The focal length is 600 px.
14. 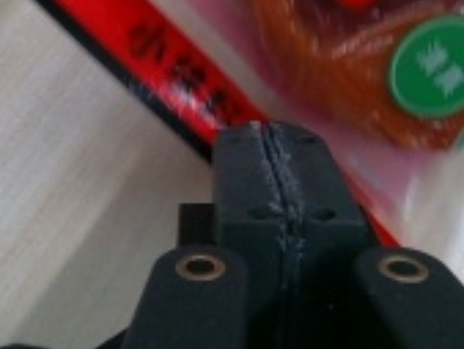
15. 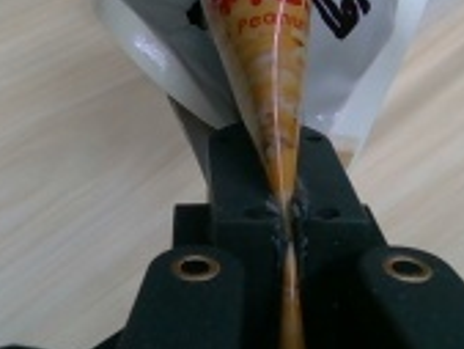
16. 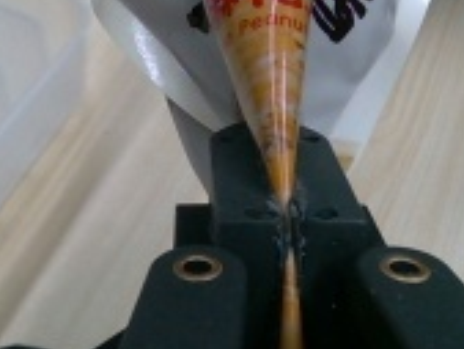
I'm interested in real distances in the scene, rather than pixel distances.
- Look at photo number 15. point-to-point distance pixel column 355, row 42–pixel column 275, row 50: 0.038 meters
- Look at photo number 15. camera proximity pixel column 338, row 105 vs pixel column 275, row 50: pixel column 275, row 50
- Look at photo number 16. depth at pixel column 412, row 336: 0.062 meters
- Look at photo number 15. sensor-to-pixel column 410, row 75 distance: 0.294 meters
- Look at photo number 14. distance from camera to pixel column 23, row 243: 0.121 meters
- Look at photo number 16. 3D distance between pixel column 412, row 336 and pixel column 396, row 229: 0.198 meters
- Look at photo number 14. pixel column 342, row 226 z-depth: 0.077 meters
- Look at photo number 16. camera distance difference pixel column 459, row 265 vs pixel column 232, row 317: 0.183 meters
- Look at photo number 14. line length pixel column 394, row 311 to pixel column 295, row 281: 0.016 meters
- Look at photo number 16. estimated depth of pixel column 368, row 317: 0.070 meters
